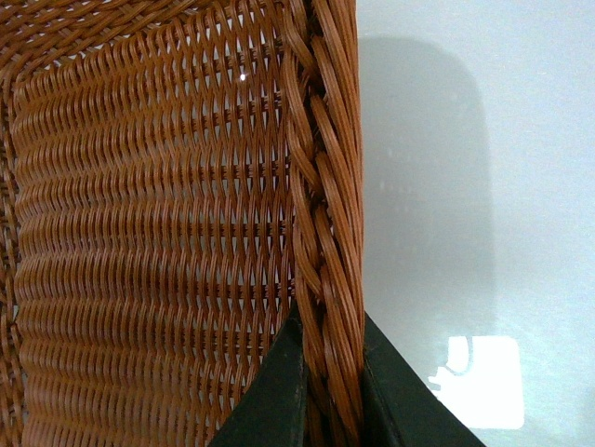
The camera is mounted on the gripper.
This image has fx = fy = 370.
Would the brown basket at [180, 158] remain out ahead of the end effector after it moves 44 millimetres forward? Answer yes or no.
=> yes
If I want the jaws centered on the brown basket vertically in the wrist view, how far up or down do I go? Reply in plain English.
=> Moving 13 millimetres up aligns it.
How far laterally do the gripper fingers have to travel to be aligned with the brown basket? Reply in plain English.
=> Maybe 61 millimetres to the left.
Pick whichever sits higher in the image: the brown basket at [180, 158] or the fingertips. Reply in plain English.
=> The brown basket at [180, 158] is higher in the image.
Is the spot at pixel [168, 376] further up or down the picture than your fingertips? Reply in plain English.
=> The spot at pixel [168, 376] is further down in the picture.
